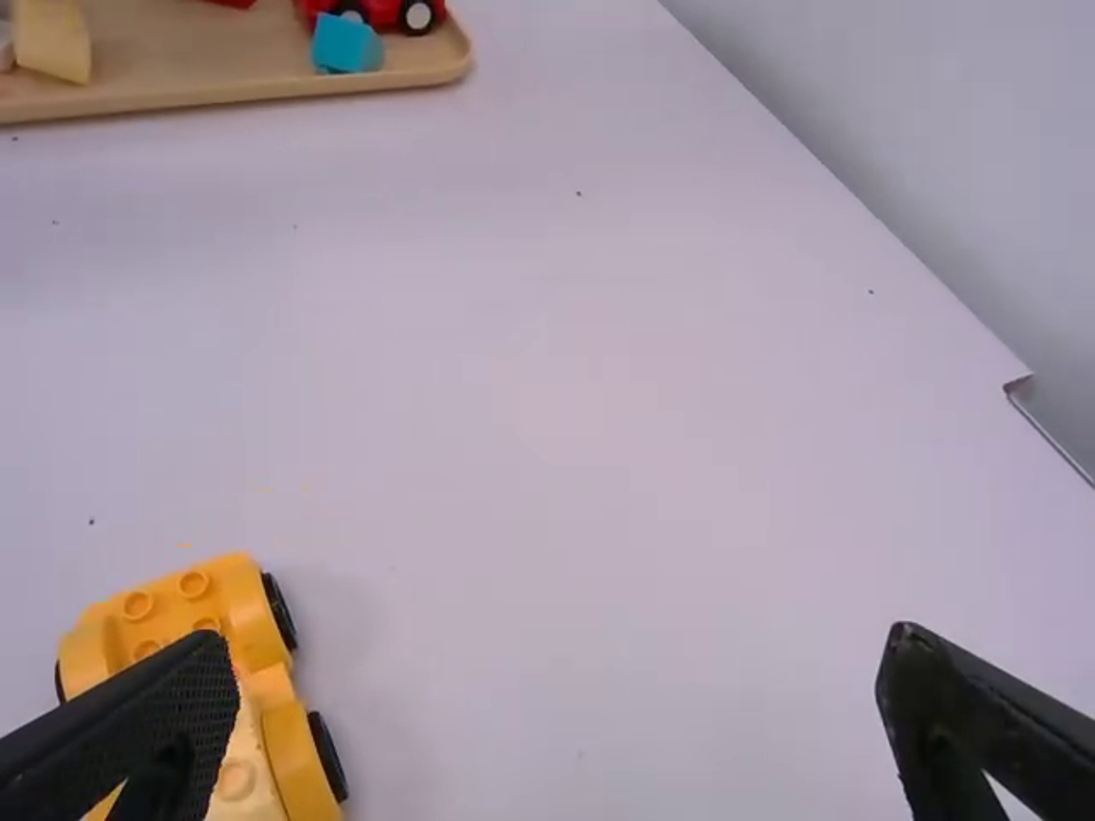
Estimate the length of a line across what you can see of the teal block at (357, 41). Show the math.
Physical span: about 4.2 cm
Edges: (313, 44), (383, 40)
Span in the image = sqrt((383 - 313)^2 + (44 - 40)^2) = 70 px
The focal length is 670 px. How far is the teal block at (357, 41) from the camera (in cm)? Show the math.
Depth = focal length * physical span / span in the image = 670 * 4.2 / 70 = 40.2 cm
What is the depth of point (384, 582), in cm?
24.1
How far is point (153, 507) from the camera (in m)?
0.244
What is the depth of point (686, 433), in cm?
29.9
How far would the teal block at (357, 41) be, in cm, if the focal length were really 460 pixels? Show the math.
Depth = focal length * physical span / span in the image = 460 * 4.2 / 70 = 27.6 cm
